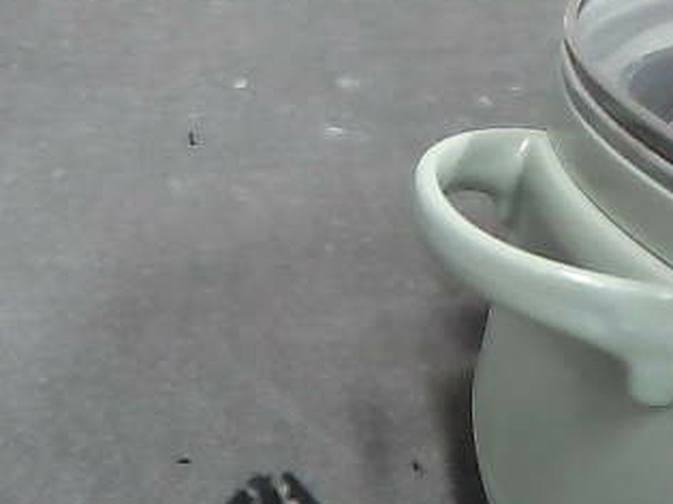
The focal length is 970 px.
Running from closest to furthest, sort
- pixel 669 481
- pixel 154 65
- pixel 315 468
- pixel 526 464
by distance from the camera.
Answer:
pixel 669 481
pixel 526 464
pixel 315 468
pixel 154 65

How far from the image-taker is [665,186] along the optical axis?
182mm

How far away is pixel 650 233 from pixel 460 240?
35 mm

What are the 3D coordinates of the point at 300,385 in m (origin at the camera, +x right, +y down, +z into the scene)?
(-0.013, 0.047, 0.336)

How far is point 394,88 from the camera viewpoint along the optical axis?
1.919 ft

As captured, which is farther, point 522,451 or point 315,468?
point 315,468

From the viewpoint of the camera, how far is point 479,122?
54.6cm

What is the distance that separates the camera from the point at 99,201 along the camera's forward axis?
17.44 inches

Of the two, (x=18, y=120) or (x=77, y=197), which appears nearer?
(x=77, y=197)

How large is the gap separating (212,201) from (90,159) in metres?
0.076

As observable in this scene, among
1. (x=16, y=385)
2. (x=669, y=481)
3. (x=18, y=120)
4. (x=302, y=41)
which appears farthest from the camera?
(x=302, y=41)

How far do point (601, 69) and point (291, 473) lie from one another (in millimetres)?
154

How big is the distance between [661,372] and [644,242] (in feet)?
0.081

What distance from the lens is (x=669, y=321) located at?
177 mm

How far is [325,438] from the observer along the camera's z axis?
1.030 feet

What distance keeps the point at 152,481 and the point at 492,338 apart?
0.365ft

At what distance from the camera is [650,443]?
0.643 ft

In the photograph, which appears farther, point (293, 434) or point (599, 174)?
point (293, 434)

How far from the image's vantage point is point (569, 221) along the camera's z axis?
0.202m

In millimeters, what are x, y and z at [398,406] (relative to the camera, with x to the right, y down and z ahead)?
(21, 53, 331)

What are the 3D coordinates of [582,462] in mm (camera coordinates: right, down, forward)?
(54, 47, 217)

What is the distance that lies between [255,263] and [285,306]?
0.035 metres

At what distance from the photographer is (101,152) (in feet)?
1.602
